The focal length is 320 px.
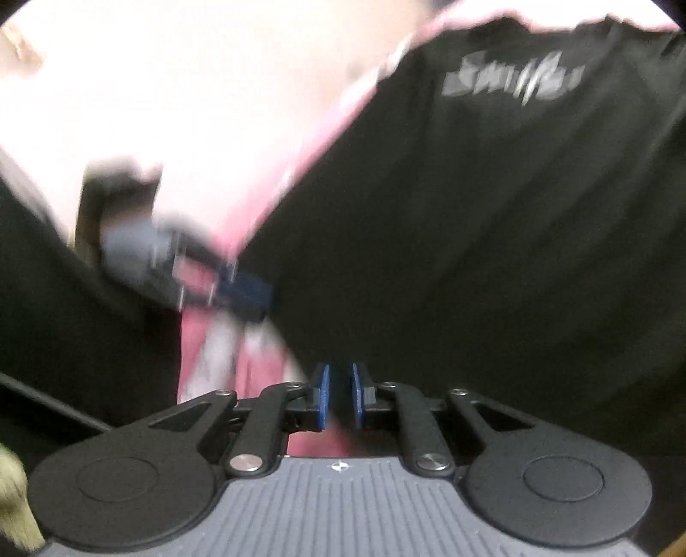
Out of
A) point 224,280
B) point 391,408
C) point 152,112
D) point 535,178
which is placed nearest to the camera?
point 391,408

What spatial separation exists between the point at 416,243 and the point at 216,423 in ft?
0.684

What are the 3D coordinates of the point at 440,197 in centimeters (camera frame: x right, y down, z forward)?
(8.3, -7.9, 24.8)

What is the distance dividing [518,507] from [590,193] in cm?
21.4

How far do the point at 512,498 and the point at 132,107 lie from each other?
1299 millimetres

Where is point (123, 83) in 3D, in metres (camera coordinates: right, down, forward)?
(-0.771, -0.745, 0.752)

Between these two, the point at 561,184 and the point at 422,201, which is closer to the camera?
the point at 561,184

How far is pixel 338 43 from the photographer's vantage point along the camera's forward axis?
1053 millimetres

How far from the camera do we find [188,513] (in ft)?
0.128

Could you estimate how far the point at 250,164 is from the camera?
3.804ft

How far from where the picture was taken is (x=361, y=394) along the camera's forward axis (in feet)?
0.330

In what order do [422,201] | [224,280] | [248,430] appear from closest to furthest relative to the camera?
[248,430], [422,201], [224,280]

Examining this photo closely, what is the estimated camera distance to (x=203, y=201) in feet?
3.721

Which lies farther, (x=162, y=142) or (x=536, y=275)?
(x=162, y=142)

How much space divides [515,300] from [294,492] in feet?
0.570

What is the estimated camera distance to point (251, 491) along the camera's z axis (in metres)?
0.048

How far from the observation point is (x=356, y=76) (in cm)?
117.0

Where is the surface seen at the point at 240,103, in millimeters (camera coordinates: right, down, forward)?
(-379, -717, 1019)

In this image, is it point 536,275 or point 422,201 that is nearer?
point 536,275

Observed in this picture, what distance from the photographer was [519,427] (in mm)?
67

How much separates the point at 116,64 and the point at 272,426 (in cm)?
131.0

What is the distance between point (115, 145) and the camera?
33.33 inches

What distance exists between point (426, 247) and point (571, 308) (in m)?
0.119
